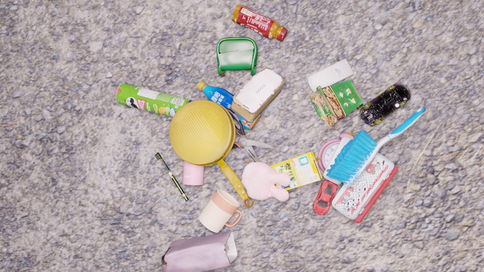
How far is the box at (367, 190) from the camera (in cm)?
100.2
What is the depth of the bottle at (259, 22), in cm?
108.0
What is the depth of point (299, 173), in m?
1.022
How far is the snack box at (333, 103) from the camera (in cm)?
102.2
